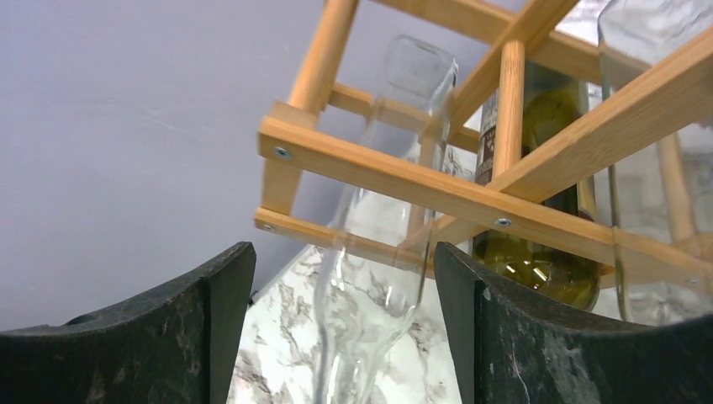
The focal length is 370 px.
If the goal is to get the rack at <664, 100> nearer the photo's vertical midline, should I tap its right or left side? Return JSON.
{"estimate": "right"}
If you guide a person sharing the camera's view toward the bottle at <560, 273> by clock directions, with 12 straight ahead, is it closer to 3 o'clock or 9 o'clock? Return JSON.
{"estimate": "3 o'clock"}
